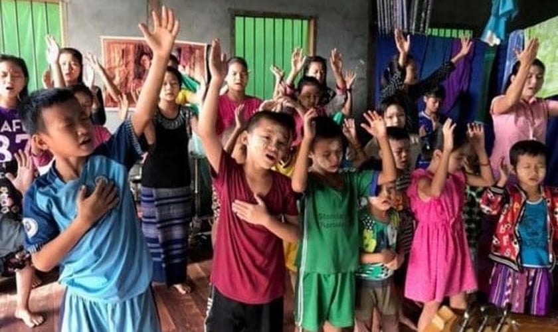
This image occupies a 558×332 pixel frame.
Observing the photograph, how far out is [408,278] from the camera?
7.49ft

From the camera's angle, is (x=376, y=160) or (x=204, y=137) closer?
(x=204, y=137)

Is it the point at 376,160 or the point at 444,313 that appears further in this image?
the point at 376,160

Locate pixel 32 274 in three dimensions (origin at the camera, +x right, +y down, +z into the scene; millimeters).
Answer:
(-1433, 631, 2814)

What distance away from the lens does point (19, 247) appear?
2738mm

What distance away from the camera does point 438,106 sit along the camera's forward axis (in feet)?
13.4

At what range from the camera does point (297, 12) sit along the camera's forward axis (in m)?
5.15

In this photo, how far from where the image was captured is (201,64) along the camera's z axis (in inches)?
191

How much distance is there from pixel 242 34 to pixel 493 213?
11.1ft

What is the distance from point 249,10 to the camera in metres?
4.95

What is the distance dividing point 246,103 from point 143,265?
5.69ft

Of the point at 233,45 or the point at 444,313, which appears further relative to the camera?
the point at 233,45

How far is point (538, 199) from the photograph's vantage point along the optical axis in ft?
7.50

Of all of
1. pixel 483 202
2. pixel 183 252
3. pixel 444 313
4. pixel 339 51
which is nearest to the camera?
pixel 444 313

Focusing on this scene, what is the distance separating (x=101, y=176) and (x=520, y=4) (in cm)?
649

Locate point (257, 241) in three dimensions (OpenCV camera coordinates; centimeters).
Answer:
(-8, 28, 177)

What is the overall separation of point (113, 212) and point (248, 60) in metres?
3.85

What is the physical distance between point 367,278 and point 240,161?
0.74m

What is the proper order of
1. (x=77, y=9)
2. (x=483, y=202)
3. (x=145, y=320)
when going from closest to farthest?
(x=145, y=320)
(x=483, y=202)
(x=77, y=9)

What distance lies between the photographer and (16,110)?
2572 millimetres

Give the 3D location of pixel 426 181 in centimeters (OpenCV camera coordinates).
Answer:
(68, 7, 224)

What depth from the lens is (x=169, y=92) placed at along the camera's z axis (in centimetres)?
277

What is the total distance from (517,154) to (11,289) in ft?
10.2
